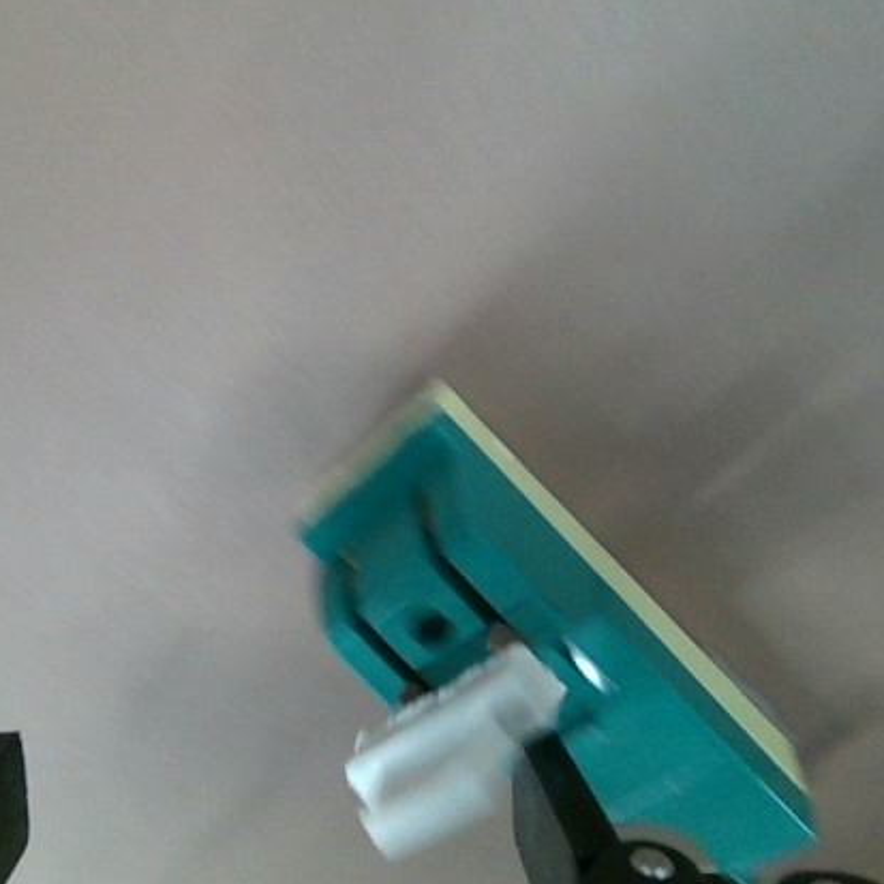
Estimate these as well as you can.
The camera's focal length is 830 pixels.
the lever width: 2.3 cm
the lever depth (from camera): 14.9 cm
the lever span: 4.6 cm
